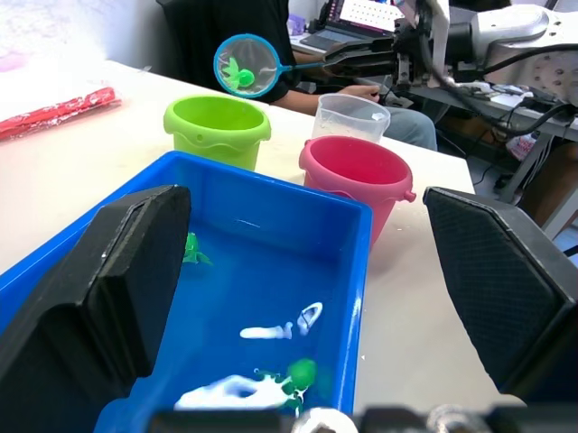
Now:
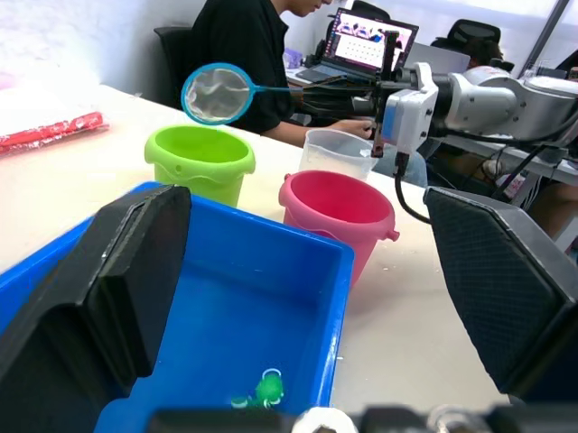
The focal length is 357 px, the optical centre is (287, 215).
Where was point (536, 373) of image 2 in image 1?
on the gripper
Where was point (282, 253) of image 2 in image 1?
[303, 214]
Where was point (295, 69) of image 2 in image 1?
[299, 35]
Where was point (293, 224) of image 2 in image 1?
[313, 186]
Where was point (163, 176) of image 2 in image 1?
[183, 145]
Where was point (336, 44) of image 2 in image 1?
[340, 7]
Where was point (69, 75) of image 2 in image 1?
[77, 51]
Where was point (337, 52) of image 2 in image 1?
[341, 16]
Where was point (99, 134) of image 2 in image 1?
[113, 110]
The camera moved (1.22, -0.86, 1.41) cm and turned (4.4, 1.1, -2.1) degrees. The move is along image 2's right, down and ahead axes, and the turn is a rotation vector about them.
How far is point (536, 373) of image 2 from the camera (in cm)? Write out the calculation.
Same point in image 1: it moves with the camera, so can't triangulate
Depth ~ 6.2 cm
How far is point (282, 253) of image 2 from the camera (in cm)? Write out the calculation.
Same point in image 1: (303, 214)
Lens distortion: small
Without the rotation = (303, 214) rotated by (-4.4, -1.1, 2.1) degrees = (296, 242)
Disparity in x = 296 - 282 = 14 px
Pixels from centre = 296 - 287 = 9 px
Depth = (focal length * move right - pixels from centre * move ahead) / disparity = (357 * 1.22 - 9 * 1.41) / 14 = (435.54 - 12.69) / 14 = 422.85 / 14 = 30.2 cm
